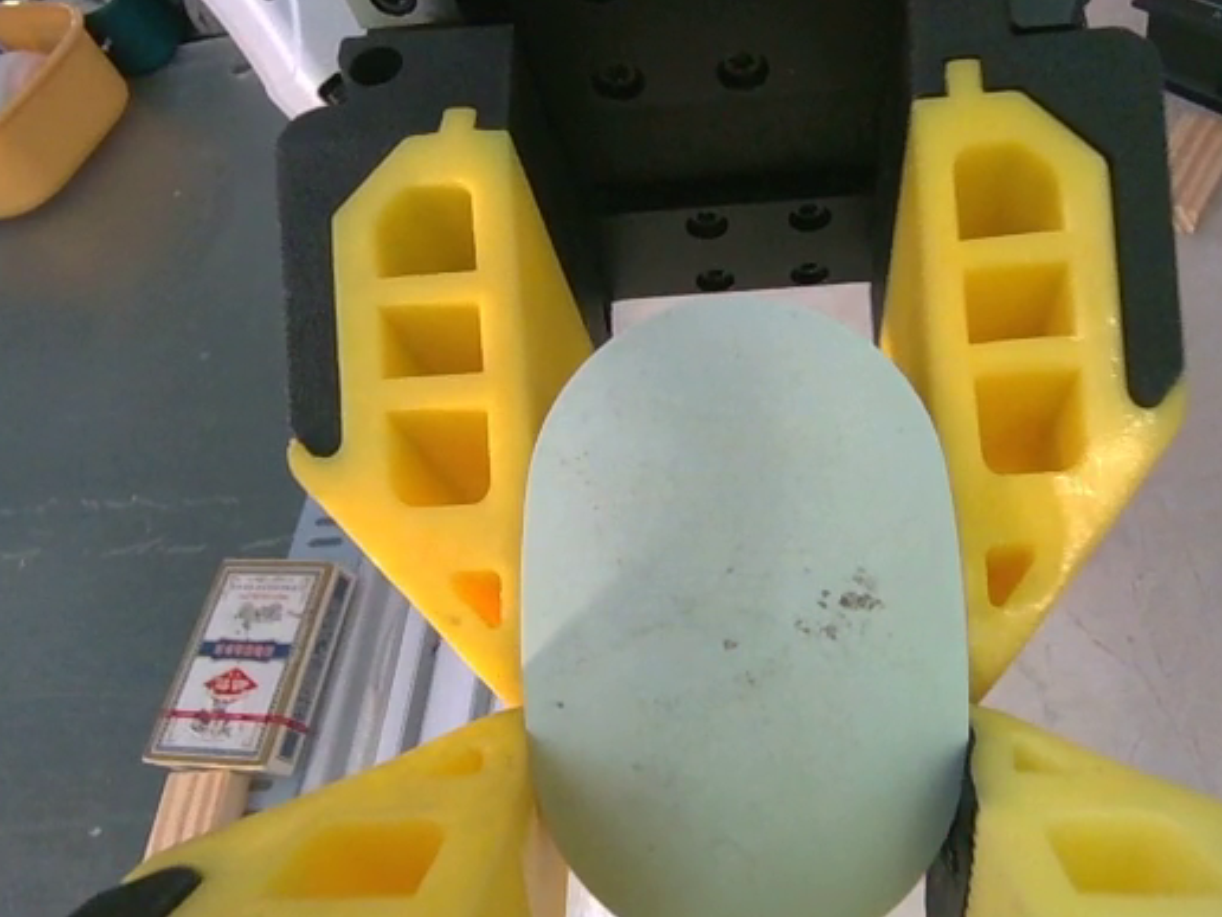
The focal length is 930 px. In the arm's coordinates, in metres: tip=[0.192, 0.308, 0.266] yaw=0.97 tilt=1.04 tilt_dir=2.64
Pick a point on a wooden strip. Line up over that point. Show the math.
Wooden strip: pixel (202, 804)
Where the gripper would land: (745, 769)
Offset right in the picture ≈ -0.260 m
Offset up in the picture ≈ 0.050 m (as if seen from straight overhead; perspective puts the point's pixel below the landing spot)
Picture right, in the arm's axes = (cos(yaw), sin(yaw)) = (cos(0.97), sin(0.97)) = (0.565, 0.825)
Picture up, in the arm's axes = (-sin(yaw), cos(yaw)) = (-0.825, 0.565)
Move = offset right × picture right + offset up × picture up = -0.260 × (0.565, 0.825) + 0.050 × (-0.825, 0.565) = (-0.188, -0.186) m
Target = tip + move = (0.192, 0.308) + (-0.188, -0.186) = (0.004, 0.122) m
Distance to move = √((-0.188)² + (-0.186)²) = 0.264 m
Lined up before the move (within 0.02 m)? 0.264 ≥ 0.02, so no
